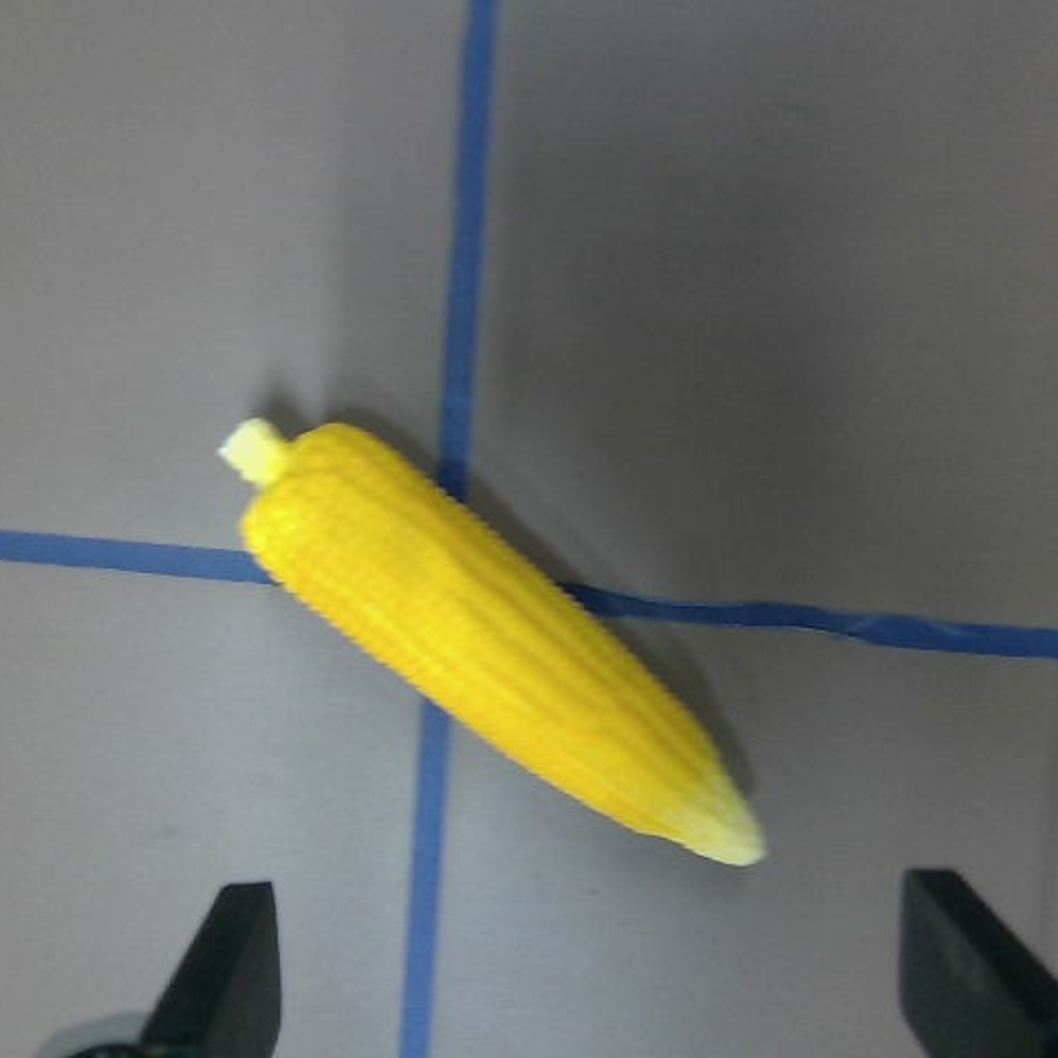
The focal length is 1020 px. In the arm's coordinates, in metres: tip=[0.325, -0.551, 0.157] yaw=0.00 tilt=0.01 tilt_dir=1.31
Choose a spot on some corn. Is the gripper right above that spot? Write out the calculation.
Corn: at (375, 549)
Going straight down, the gripper lands at: (548, 694)
Error right in the picture ≈ -0.046 m
Error up in the picture ≈ 0.042 m
Picture right, in the arm's axes = (cos(yaw), sin(yaw)) = (cos(0.00), sin(0.00)) = (1.000, 0.000)
Picture up, in the arm's axes = (-sin(yaw), cos(yaw)) = (0.000, 1.000)
Move = error right × picture right + error up × picture up = -0.046 × (1.000, 0.000) + 0.042 × (0.000, 1.000) = (-0.046, 0.042) m
Target = tip + move = (0.325, -0.551) + (-0.046, 0.042) = (0.279, -0.509) m
Length of the move = √((-0.046)² + 0.042²) = 0.062 m
Lined up (within 0.02 m)? 0.062 ≥ 0.02, so no
